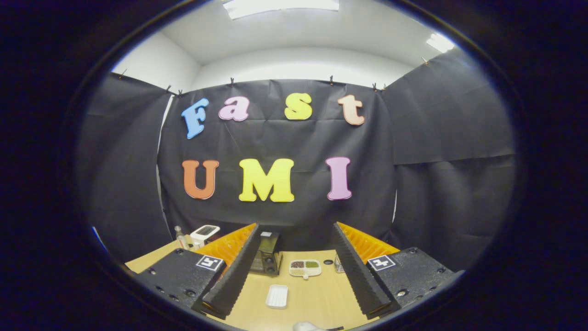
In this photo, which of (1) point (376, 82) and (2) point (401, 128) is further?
(1) point (376, 82)

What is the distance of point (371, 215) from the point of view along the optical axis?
84.3 centimetres

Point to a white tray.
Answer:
(277, 295)

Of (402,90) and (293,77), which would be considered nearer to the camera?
(402,90)

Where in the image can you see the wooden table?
(317, 299)

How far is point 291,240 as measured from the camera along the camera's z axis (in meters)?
0.824

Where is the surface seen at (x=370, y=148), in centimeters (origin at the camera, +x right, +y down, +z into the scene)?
(48.6, -14.9, 89.9)

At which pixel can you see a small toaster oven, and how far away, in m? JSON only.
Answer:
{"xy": [265, 260], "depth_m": 0.459}

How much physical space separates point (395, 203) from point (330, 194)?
1.641 feet

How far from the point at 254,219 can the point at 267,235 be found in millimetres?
223

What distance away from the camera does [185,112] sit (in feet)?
2.875

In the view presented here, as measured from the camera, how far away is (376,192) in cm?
85.9

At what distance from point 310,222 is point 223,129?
91.2cm

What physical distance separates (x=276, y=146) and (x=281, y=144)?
0.037 m

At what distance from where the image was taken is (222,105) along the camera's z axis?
911 mm

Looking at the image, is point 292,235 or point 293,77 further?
point 293,77

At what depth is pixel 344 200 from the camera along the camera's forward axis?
866 millimetres

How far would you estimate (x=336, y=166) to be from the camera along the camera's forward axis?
0.880 meters

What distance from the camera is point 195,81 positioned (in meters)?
0.941

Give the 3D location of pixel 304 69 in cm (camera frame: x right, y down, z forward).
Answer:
(5.4, -92.3, 95.3)
